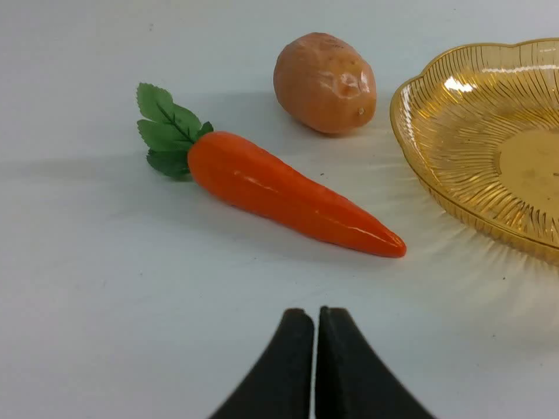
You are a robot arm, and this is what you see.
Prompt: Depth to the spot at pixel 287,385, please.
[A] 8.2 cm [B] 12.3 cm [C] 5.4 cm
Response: [A] 8.2 cm

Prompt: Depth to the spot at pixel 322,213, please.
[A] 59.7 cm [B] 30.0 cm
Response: [B] 30.0 cm

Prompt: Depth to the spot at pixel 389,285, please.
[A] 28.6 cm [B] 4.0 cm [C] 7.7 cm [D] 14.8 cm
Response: [A] 28.6 cm

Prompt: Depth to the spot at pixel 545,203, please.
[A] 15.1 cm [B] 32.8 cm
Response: [B] 32.8 cm

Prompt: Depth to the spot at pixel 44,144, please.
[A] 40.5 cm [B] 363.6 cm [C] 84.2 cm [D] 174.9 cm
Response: [A] 40.5 cm

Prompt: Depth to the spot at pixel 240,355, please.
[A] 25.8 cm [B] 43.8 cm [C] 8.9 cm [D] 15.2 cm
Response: [A] 25.8 cm

